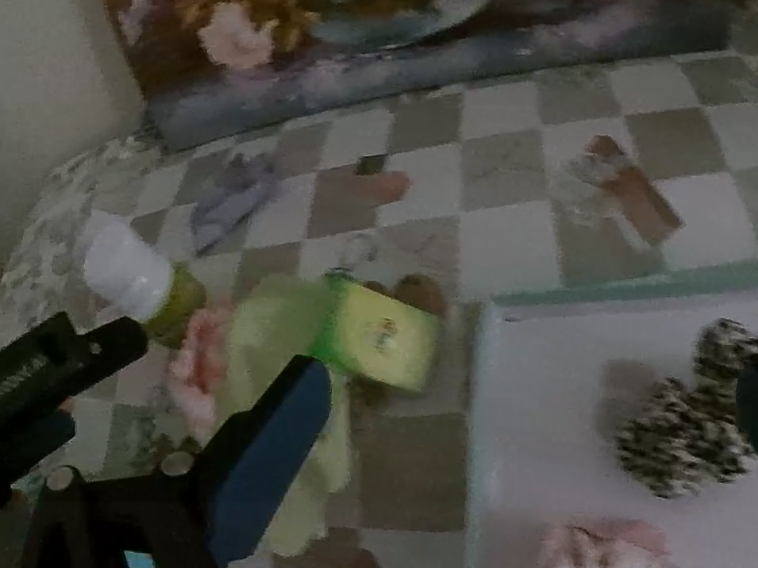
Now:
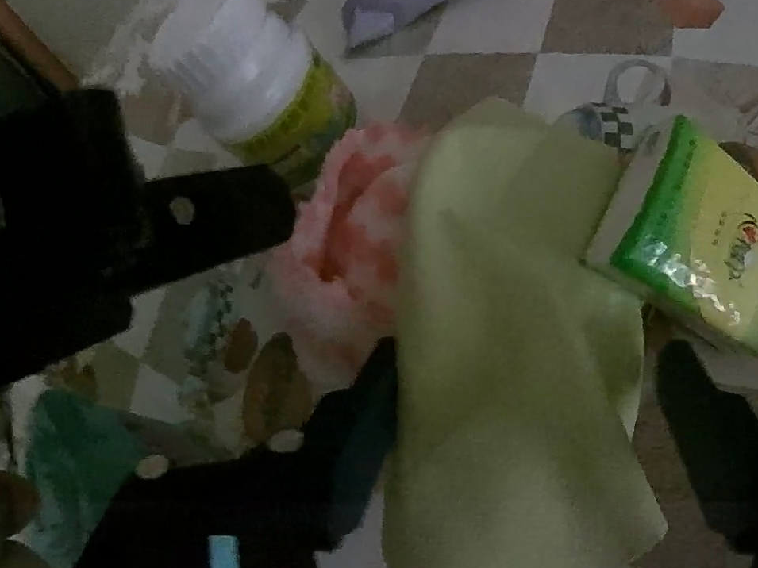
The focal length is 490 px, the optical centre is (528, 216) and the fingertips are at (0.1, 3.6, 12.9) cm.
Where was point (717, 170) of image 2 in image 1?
[362, 300]
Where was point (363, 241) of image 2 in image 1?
[212, 367]
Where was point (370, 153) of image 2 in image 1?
[211, 320]
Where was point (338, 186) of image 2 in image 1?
[197, 340]
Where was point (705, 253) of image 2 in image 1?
[360, 345]
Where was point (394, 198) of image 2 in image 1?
[222, 342]
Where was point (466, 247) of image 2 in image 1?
[253, 361]
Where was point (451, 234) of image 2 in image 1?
[246, 355]
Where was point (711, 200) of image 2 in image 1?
[359, 316]
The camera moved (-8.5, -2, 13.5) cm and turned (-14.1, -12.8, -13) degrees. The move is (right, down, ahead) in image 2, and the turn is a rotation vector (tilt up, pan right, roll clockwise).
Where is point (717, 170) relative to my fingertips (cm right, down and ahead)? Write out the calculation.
Same point in image 1: (362, 300)
Lens distortion: too large to triangulate
Estimated depth ≈ 12.8 cm
Right of the camera ≈ 5.2 cm
Down from the camera ≈ -1.3 cm
Offset = (right, down, depth) - fingertips = (5.2, -1.3, 12.8) - (0.1, 3.6, 12.9) = (5.1, -4.9, -0.1) cm
Between the fingers? no
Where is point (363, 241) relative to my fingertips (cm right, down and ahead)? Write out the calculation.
Same point in image 1: (212, 367)
Lens distortion: too large to triangulate
Estimated depth ≈ 14.3 cm
Right of the camera ≈ -5.0 cm
Down from the camera ≈ 0.8 cm
Offset = (right, down, depth) - fingertips = (-5.0, 0.8, 14.3) - (0.1, 3.6, 12.9) = (-5.1, -2.8, 1.4) cm
Between the fingers? no
